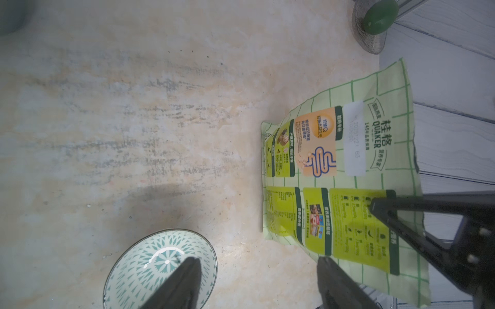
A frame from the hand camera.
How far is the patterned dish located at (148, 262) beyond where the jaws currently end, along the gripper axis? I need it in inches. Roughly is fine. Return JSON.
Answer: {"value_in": 3}
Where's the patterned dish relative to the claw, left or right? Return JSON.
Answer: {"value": "left"}
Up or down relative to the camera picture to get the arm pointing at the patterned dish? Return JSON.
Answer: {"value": "down"}
